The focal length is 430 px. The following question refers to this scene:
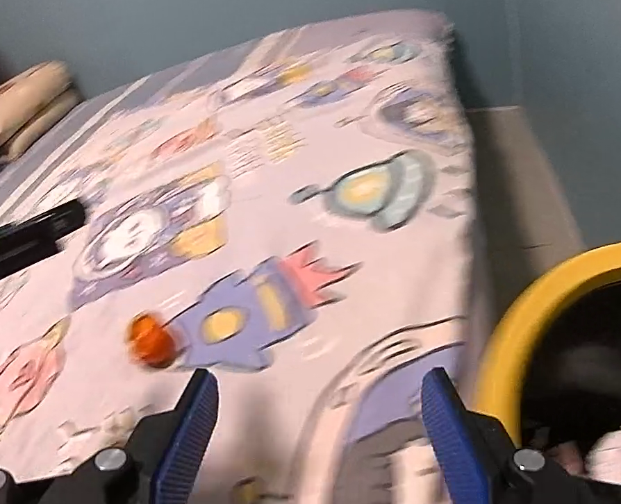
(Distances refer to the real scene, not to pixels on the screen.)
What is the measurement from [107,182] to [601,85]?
103.9 centimetres

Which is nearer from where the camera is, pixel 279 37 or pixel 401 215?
pixel 401 215

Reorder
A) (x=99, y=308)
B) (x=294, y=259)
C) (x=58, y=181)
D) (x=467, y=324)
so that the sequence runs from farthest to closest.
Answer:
(x=58, y=181) → (x=99, y=308) → (x=294, y=259) → (x=467, y=324)

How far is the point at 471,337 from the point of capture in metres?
0.319

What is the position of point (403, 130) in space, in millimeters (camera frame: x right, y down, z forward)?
(136, -181, 603)

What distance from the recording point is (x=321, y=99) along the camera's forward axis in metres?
0.774

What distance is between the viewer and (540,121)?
1.238 m

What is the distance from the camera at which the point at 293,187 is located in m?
0.554

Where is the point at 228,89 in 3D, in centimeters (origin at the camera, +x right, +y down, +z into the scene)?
(-21.3, -42.0, 103.3)

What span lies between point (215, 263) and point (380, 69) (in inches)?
23.02

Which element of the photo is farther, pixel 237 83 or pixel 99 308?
pixel 237 83

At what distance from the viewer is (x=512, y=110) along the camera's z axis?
5.122 ft

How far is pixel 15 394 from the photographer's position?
400mm

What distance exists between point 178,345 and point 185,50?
169.4cm

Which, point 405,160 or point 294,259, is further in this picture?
point 405,160

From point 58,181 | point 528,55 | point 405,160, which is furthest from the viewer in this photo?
point 528,55

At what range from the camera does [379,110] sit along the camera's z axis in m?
0.670

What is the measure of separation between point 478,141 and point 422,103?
90.0 centimetres

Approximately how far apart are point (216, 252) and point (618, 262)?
0.415 m

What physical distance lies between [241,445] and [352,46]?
100.8 centimetres

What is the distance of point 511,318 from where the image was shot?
0.233 m

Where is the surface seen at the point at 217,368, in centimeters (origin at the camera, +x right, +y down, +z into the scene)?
(-8.2, 10.2, 36.0)

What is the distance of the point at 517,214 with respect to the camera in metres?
1.108
